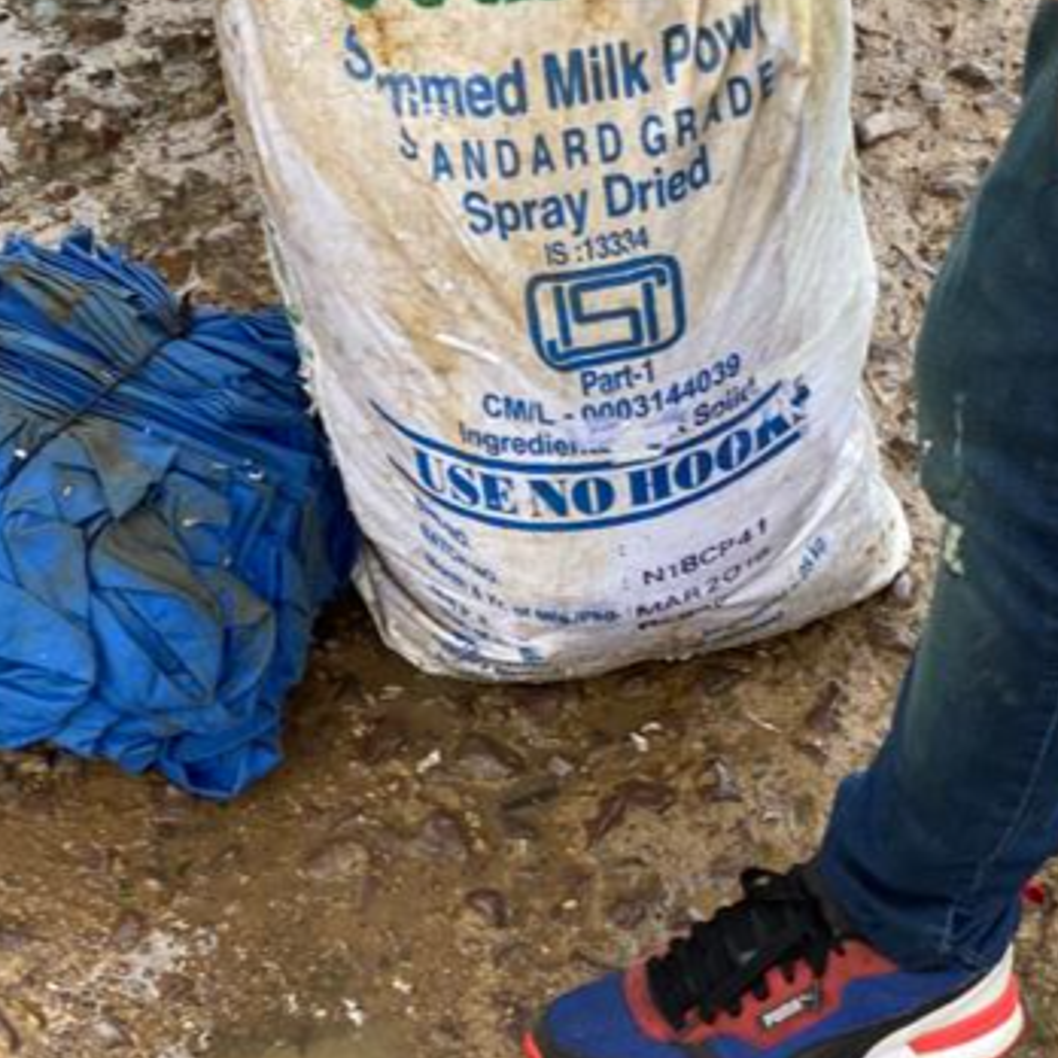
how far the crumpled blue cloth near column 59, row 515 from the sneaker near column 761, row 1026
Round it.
Somewhere around 43 centimeters.
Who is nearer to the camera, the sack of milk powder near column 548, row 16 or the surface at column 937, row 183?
It's the sack of milk powder near column 548, row 16.
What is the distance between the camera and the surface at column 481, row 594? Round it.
Looks like 170 centimeters.
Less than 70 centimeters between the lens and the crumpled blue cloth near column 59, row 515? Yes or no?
No
